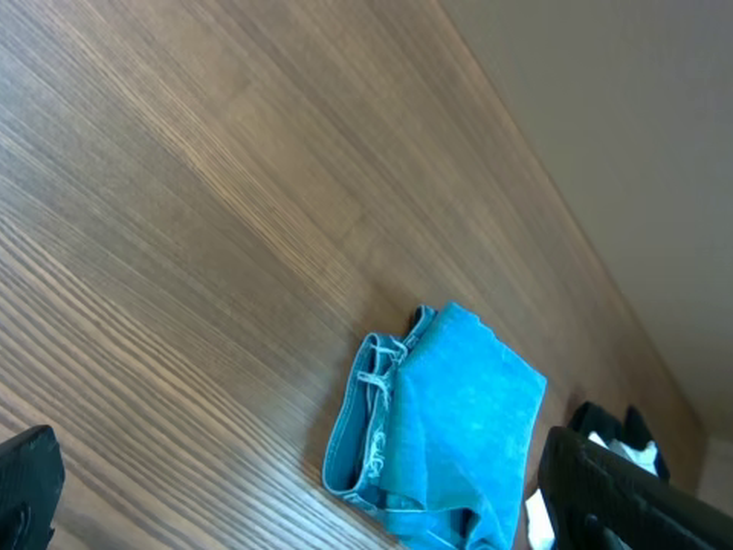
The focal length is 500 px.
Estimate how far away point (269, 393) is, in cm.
42.6
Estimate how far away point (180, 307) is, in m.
0.385
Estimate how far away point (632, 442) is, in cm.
75.9
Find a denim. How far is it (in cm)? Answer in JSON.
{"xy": [431, 436], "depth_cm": 45.3}
